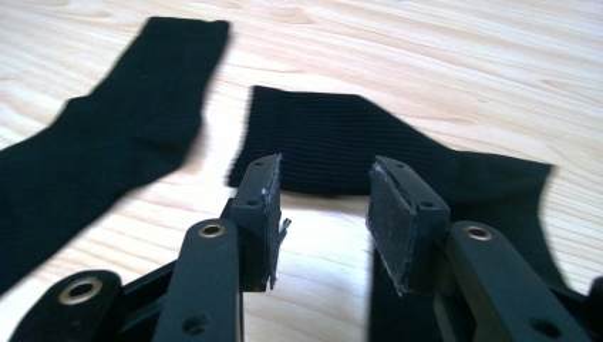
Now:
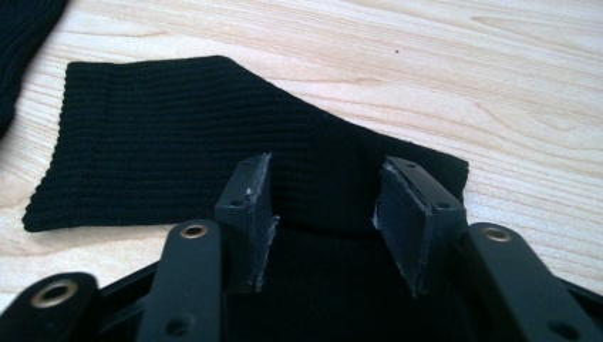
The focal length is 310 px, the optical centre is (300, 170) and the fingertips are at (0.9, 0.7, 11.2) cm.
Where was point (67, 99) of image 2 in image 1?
[254, 107]
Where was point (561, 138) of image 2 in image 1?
out of view
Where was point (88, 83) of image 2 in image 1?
[267, 99]
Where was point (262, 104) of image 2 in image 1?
[390, 127]
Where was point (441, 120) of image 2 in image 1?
[521, 155]
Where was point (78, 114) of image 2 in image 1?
[261, 117]
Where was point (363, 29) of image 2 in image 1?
[454, 82]
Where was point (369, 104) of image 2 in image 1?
[463, 138]
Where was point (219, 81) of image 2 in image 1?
[359, 109]
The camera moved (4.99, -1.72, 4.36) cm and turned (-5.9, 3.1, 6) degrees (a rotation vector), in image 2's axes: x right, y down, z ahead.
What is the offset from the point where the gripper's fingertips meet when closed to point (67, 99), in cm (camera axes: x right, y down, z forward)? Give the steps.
Same point in image 1: (254, 107)
Lens distortion: small
With the camera's turn undone = (254, 107) rotated by (5.9, -3.1, -6) degrees = (227, 78)
Shift in x = 227 - 67 = 160 px
Pixels from centre = 227 - 300 = -73 px
Depth = (focal length * move right - pixels from centre * move ahead) / shift = (310 * 4.99 - (-73) * 4.36) / 160 = (1546.9 - (-318.28)) / 160 = 1865.18 / 160 = 11.7 cm
Right of the camera = (x - centre x) * depth / focal length = (67 - 300) * 11.7 / 310 = -8.8 cm
Down from the camera = (y - centre y) * depth / focal length = (99 - 170) * 11.7 / 310 = -2.7 cm
Offset = (right, down, depth) - fingertips = (-8.8, -2.7, 11.7) - (0.9, 0.7, 11.2) = (-9.7, -3.4, 0.5) cm
Is that point where the fingertips would close? no
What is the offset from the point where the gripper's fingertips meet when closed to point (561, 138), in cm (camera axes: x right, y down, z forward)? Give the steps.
Same point in image 1: out of view, so can't triangulate
Depth ≈ 12.7 cm
Right of the camera = (x - centre x) * depth / focal length = (561 - 300) * 12.7 / 310 = 10.7 cm
Down from the camera = (y - centre y) * depth / focal length = (138 - 170) * 12.7 / 310 = -1.3 cm
Offset = (right, down, depth) - fingertips = (10.7, -1.3, 12.7) - (0.9, 0.7, 11.2) = (9.8, -2.0, 1.5) cm
Is that point where the fingertips would close? no
